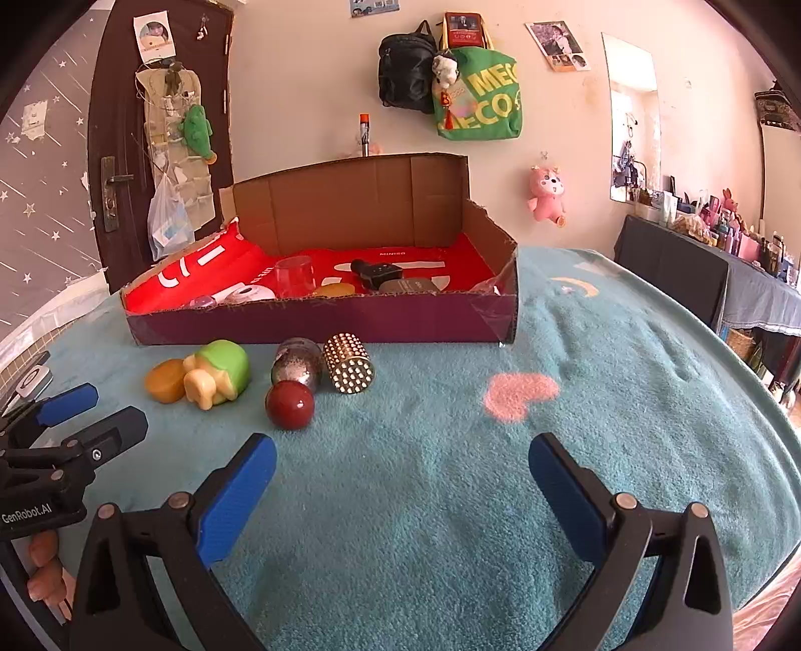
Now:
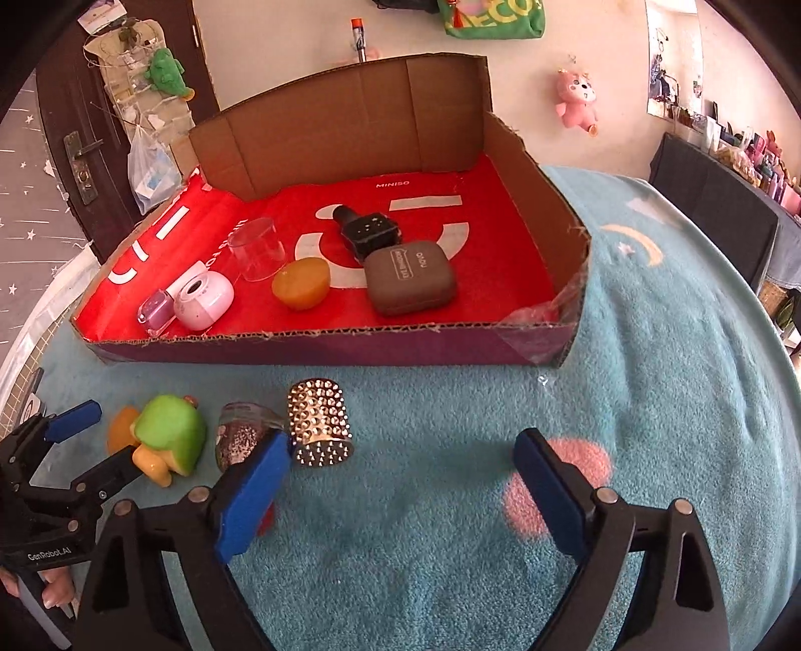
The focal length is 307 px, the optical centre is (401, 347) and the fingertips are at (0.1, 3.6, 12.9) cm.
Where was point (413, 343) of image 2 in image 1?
[415, 312]
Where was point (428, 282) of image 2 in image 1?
[424, 291]
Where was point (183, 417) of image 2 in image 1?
[239, 353]
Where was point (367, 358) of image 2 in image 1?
[381, 336]
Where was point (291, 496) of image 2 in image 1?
[325, 407]
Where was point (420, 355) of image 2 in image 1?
[419, 331]
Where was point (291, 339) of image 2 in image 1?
[332, 302]
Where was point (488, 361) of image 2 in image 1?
[464, 339]
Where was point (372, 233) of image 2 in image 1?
[384, 272]
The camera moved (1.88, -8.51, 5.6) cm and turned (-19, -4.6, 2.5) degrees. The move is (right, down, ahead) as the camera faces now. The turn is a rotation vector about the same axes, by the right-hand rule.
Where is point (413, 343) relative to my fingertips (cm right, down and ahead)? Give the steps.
Same point in image 1: (415, 312)
Lens distortion: small
Without the rotation = (415, 312) rotated by (19, 4.6, -2.5) degrees = (439, 199)
Parallax in y = 199 - 343 = -144 px
Pixels from centre = 199 - 347 = -148 px
Depth = (focal length * move down - pixels from centre * move ahead) / parallax = (307 * (-8.51) - (-148) * 5.6) / (-144) = (-2612.57 - (-828.8)) / (-144) = -1783.77 / (-144) = 12.4 cm
Right of the camera = (x - centre x) * depth / focal length = (413 - 401) * 12.4 / 307 = 0.5 cm
Down from the camera = (y - centre y) * depth / focal length = (343 - 347) * 12.4 / 307 = -0.2 cm
From the fingertips = (right, down, depth) - fingertips = (0.5, -0.2, 12.4) - (0.1, 3.6, 12.9) = (0.4, -3.8, -0.5) cm
Between the fingers? no
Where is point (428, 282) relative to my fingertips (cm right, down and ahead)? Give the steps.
Same point in image 1: (424, 291)
Lens distortion: small
Without the rotation = (424, 291) rotated by (19, 4.6, -2.5) degrees = (449, 171)
Parallax in y = 171 - 282 = -111 px
Pixels from centre = 171 - 347 = -176 px
Depth = (focal length * move down - pixels from centre * move ahead) / parallax = (307 * (-8.51) - (-176) * 5.6) / (-111) = (-2612.57 - (-985.6)) / (-111) = -1626.97 / (-111) = 14.7 cm
Right of the camera = (x - centre x) * depth / focal length = (428 - 401) * 14.7 / 307 = 1.3 cm
Down from the camera = (y - centre y) * depth / focal length = (282 - 347) * 14.7 / 307 = -3.1 cm
From the fingertips = (right, down, depth) - fingertips = (1.3, -3.1, 14.7) - (0.1, 3.6, 12.9) = (1.2, -6.7, 1.8) cm
Between the fingers? no
